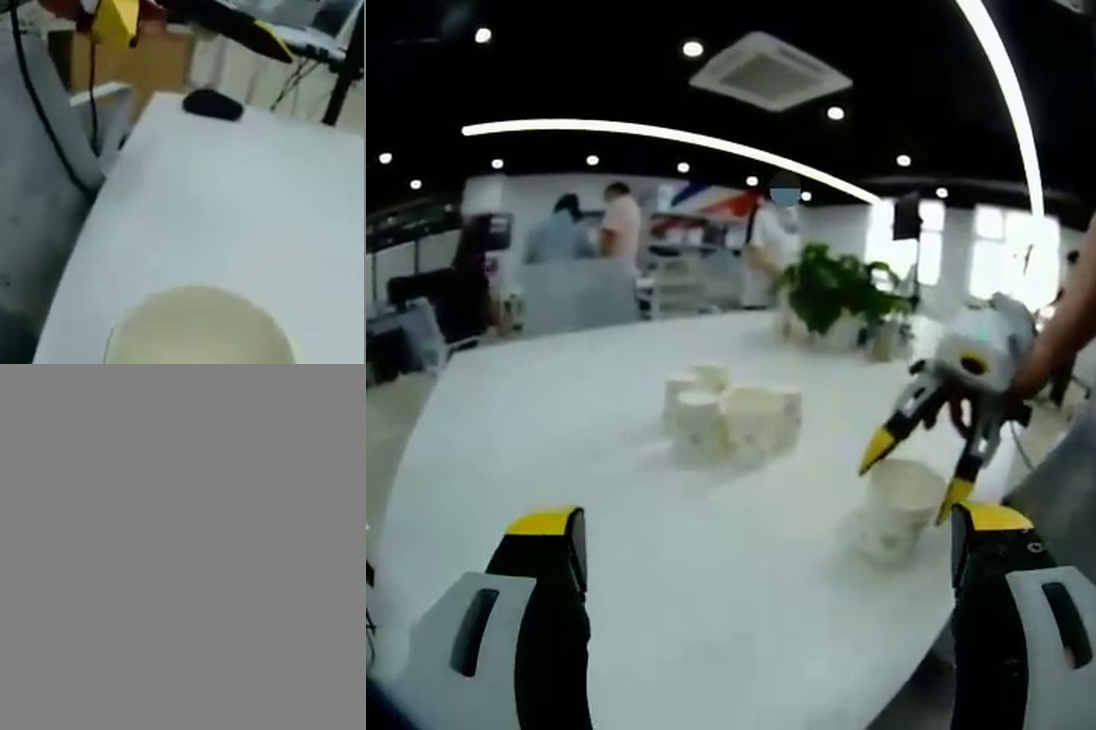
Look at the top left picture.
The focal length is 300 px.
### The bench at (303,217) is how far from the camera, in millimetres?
307 mm

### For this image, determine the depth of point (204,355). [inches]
3.7 in

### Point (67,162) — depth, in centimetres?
26.5 cm

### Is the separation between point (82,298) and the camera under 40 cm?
Yes

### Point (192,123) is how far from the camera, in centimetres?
46.0 cm

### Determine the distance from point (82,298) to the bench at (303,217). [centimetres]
23.5 cm

